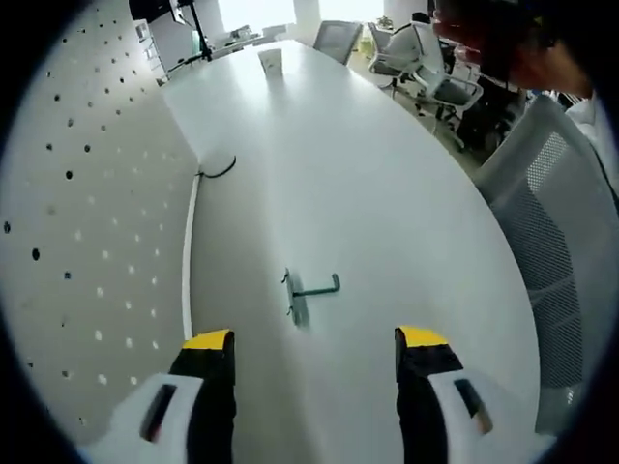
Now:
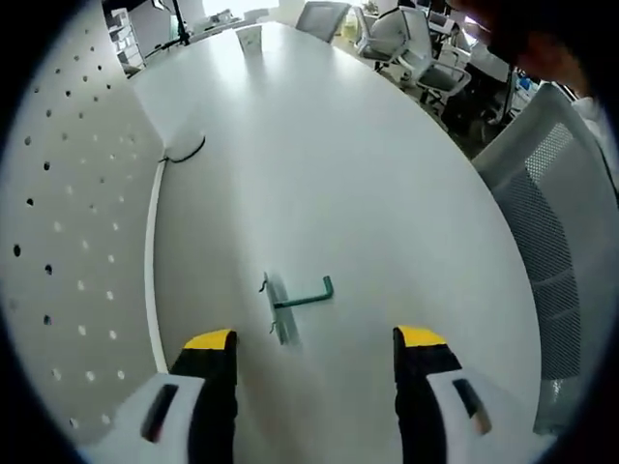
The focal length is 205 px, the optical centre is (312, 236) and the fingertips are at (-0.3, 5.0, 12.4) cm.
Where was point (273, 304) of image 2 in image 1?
[291, 292]
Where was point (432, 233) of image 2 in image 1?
[430, 241]
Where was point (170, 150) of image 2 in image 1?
[204, 166]
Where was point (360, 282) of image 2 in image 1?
[363, 279]
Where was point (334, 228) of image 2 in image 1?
[344, 234]
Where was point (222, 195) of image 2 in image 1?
[253, 207]
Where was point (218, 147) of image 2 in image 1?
[247, 165]
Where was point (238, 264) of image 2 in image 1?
[263, 262]
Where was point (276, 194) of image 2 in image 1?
[297, 206]
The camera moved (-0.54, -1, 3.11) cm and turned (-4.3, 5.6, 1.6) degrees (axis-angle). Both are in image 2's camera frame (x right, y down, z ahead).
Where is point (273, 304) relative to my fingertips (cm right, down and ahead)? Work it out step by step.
In image 1: (291, 292)
Lens distortion: small
Without the rotation = (291, 292) rotated by (4.3, -5.6, -1.6) degrees = (272, 277)
Disparity in y = 277 - 304 = -27 px
Pixels from centre = 277 - 236 = 41 px
Depth = (focal length · move down - pixels from centre · move ahead) / disparity = (205 · (-1) - 41 · 3.11) / (-27) = (-205 - 127.51) / (-27) = -332.51 / (-27) = 12.3 cm
Right of the camera ≈ -2.5 cm
Down from the camera ≈ 4.3 cm
Offset = (right, down, depth) - fingertips = (-2.5, 4.3, 12.3) - (-0.3, 5.0, 12.4) = (-2.2, -0.7, -0.1) cm
Between the fingers? maybe
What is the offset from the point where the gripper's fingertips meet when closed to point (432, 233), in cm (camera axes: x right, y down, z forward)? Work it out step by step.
In image 1: (430, 241)
Lens distortion: noticeable, but triangulation still works here
Without the rotation = (430, 241) rotated by (4.3, -5.6, -1.6) degrees = (405, 223)
Disparity in x = 405 - 432 = -27 px
Pixels from centre = 405 - 312 = 93 px
Depth = (focal length · move right - pixels from centre · move ahead) / disparity = (205 · (-0.54) - 93 · 3.11) / (-27) = (-110.7 - 289.23) / (-27) = -399.93 / (-27) = 14.8 cm
Right of the camera ≈ 9.9 cm
Down from the camera ≈ -0.2 cm
Offset = (right, down, depth) - fingertips = (9.9, -0.2, 14.8) - (-0.3, 5.0, 12.4) = (10.2, -5.2, 2.4) cm
Between the fingers? no
